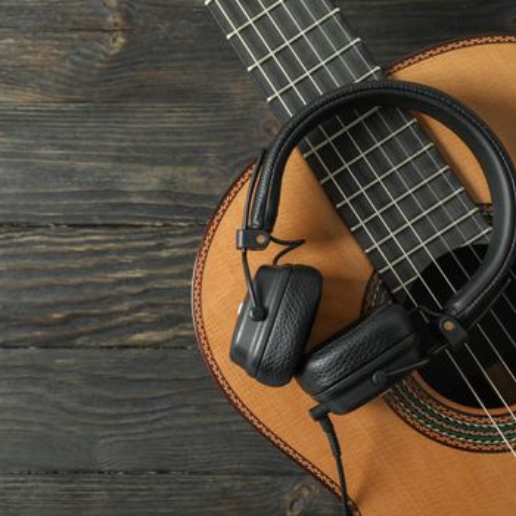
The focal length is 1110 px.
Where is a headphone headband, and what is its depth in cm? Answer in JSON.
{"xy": [462, 129], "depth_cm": 57.4}
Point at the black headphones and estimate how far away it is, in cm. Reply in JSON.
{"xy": [302, 285], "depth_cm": 56.8}
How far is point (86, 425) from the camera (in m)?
0.745
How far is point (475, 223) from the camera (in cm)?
61.3
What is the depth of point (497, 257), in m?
0.553
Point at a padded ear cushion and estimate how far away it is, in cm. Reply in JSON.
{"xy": [291, 326], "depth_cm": 56.7}
